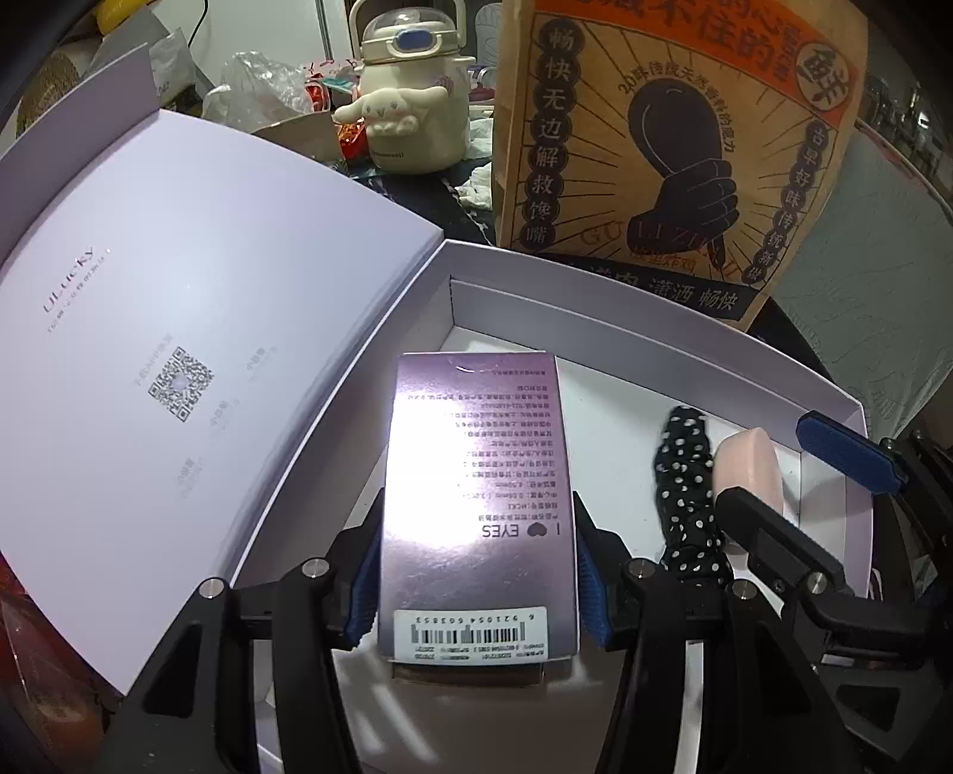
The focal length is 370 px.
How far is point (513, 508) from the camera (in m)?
0.090
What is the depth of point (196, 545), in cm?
7.8
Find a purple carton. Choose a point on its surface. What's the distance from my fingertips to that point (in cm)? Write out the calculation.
Where the fingertips would meet: at (474, 498), depth ≈ 13.1 cm
Purple carton: at (477, 549), depth ≈ 8.5 cm
Forward = object depth − fingertip depth = 8.5 − 13.1 = -4.6 cm
Right of the fingertips ≈ 0.1 cm
Down from the fingertips ≈ 0.1 cm
Total distance = √(forward² + right² + down²) = √((-4.6)² + 0.1² + 0.1²) = 4.6 cm
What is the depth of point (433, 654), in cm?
7.2
